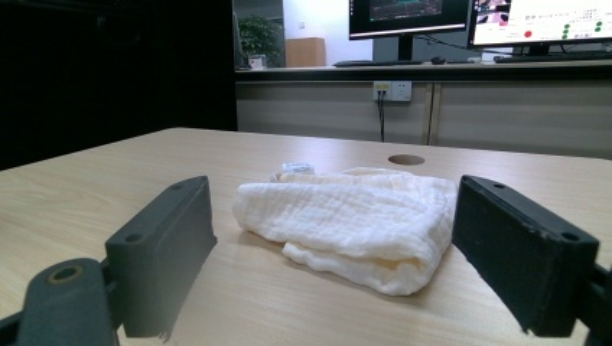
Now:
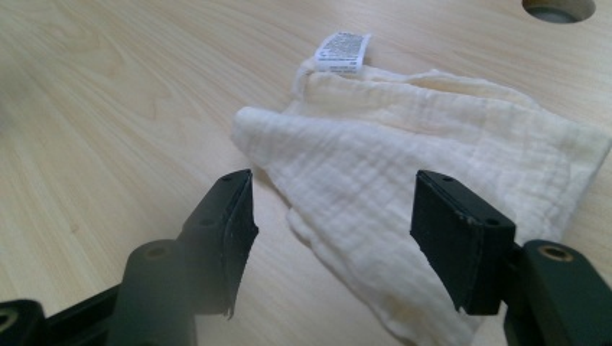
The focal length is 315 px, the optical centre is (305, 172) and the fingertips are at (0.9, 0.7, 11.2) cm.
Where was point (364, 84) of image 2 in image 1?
[316, 177]
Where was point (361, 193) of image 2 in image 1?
[335, 215]
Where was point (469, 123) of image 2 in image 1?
[384, 191]
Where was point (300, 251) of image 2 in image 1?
[300, 274]
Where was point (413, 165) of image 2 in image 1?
[362, 193]
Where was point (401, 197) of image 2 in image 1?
[361, 211]
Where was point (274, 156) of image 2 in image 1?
[268, 213]
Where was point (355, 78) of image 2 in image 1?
[310, 174]
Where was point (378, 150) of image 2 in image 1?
[339, 190]
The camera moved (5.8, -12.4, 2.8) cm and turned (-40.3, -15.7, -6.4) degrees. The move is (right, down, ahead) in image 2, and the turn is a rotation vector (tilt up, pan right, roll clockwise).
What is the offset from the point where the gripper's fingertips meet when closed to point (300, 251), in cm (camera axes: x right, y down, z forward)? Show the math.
In image 1: (300, 274)
Lens distortion: small
With the camera's turn undone = (300, 274) rotated by (40.3, 15.7, 6.4) degrees = (394, 45)
Shift in y = 45 - 251 = -206 px
Pixels from centre = 45 - 172 = -127 px
Depth = (focal length * move down - pixels from centre * move ahead) / shift = (315 * (-12.4) - (-127) * 2.8) / (-206) = (-3906 - (-355.6)) / (-206) = -3550.4 / (-206) = 17.2 cm
Right of the camera = (x - centre x) * depth / focal length = (300 - 305) * 17.2 / 315 = -0.3 cm
Down from the camera = (y - centre y) * depth / focal length = (251 - 172) * 17.2 / 315 = 4.3 cm
Offset = (right, down, depth) - fingertips = (-0.3, 4.3, 17.2) - (0.9, 0.7, 11.2) = (-1.2, 3.6, 6.0) cm
Between the fingers? no
